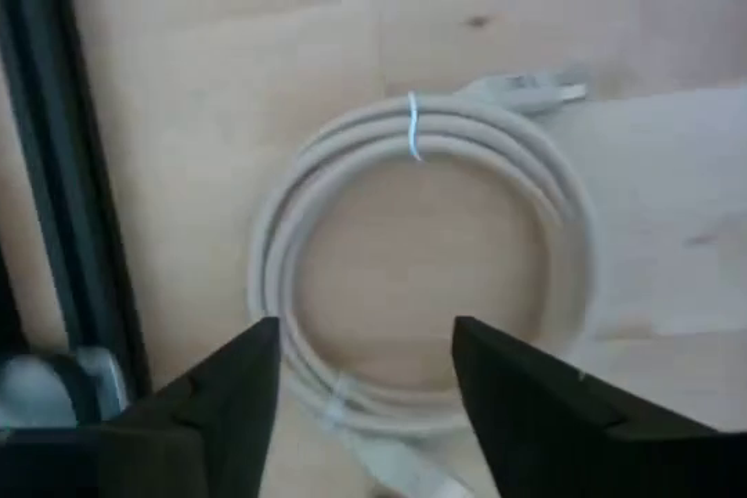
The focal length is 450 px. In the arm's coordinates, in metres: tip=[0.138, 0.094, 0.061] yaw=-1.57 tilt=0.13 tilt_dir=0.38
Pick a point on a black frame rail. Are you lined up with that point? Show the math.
Black frame rail: pixel (71, 179)
Where the gripper would land: (358, 261)
Error right in the picture ≈ -0.107 m
Error up in the picture ≈ 0.033 m
Picture right, in the arm's axes = (cos(yaw), sin(yaw)) = (cos(-1.57), sin(-1.57)) = (0.001, -1.000)
Picture up, in the arm's axes = (-sin(yaw), cos(yaw)) = (1.000, 0.001)
Move = error right × picture right + error up × picture up = -0.107 × (0.001, -1.000) + 0.033 × (1.000, 0.001) = (0.033, 0.107) m
Goal = tip + move = (0.138, 0.094) + (0.033, 0.107) = (0.171, 0.201) m
Length of the move = √(0.033² + 0.107²) = 0.112 m
Lined up (within 0.02 m)? 0.112 ≥ 0.02, so no
